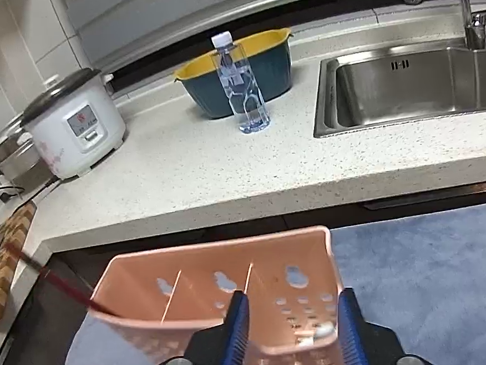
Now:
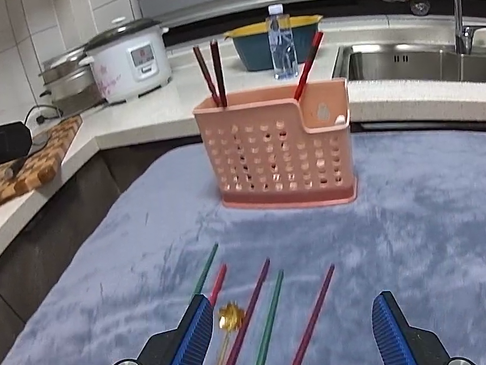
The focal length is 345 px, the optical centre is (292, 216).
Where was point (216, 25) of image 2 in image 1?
[174, 53]
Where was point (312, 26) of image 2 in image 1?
[279, 47]
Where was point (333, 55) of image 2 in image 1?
[315, 74]
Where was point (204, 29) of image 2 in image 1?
[162, 60]
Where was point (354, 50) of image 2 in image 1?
[341, 62]
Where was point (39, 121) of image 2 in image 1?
[4, 199]
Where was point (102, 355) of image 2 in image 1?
out of view
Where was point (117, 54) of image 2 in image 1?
[54, 125]
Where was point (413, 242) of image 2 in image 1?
out of view
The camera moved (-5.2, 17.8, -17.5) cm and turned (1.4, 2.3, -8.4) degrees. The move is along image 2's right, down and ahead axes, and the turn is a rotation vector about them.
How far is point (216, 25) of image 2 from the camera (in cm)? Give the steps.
In image 1: (174, 53)
Lens distortion: too large to triangulate
Estimated depth: about 112.6 cm
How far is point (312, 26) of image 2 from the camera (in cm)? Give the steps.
In image 1: (279, 47)
Lens distortion: too large to triangulate
Estimated depth: about 79.2 cm
